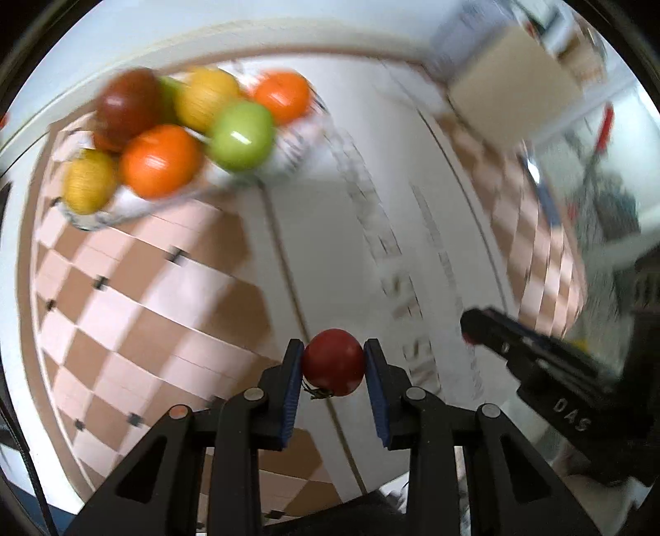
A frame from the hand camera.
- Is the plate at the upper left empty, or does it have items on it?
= It has items on it
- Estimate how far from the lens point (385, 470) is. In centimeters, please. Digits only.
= 18.4
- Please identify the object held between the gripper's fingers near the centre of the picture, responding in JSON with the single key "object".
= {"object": "cherry tomato"}
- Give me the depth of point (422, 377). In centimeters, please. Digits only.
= 21.0
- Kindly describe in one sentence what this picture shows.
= A black robotic gripper holds a small red tomato above a surface with a brown and white checked pattern, with a plate of assorted fruit at the upper left and part of another black device at the right.
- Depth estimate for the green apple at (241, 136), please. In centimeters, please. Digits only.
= 14.7
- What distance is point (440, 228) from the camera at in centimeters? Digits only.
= 24.7
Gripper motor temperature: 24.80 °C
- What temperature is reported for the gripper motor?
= 24.80 °C
